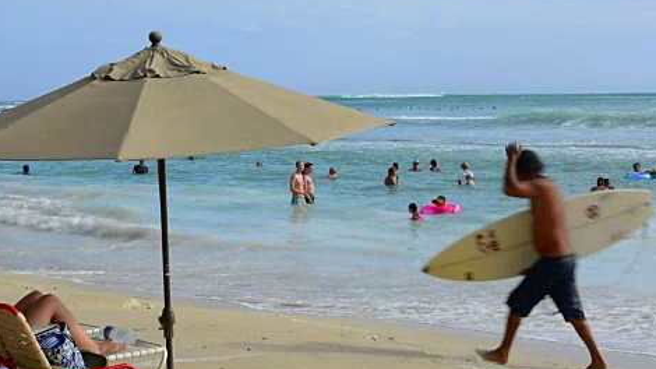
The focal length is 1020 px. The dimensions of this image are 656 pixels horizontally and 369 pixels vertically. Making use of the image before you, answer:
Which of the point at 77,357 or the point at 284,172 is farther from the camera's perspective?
the point at 284,172

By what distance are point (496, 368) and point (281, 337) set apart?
177 cm

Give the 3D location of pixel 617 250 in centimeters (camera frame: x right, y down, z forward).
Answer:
(372, 85, 1334)

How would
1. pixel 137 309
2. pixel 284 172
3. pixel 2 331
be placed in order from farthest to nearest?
pixel 284 172
pixel 137 309
pixel 2 331

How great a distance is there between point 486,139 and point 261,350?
41.9 m

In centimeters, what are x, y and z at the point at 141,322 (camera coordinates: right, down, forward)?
(-159, 118, 871)

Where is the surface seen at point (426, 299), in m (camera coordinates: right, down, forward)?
(1.01, 1.18, 10.55)

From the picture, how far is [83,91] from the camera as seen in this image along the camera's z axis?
206 inches

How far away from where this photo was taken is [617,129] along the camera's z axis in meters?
50.5

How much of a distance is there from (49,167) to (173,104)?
3185cm

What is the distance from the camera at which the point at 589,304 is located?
10.3 meters

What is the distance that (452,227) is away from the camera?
54.4 feet

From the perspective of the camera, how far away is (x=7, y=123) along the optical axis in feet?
16.8

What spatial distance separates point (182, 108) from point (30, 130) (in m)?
0.76

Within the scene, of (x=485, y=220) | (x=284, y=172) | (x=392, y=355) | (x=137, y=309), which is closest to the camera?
(x=392, y=355)

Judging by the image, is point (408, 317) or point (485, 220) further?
point (485, 220)

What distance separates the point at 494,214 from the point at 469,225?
6.13 ft

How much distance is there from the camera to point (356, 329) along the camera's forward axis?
355 inches

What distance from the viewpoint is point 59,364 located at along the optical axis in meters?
4.92

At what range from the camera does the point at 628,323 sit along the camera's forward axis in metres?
9.40

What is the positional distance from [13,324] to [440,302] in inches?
244

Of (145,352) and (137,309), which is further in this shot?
(137,309)

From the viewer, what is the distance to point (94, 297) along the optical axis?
34.1 ft
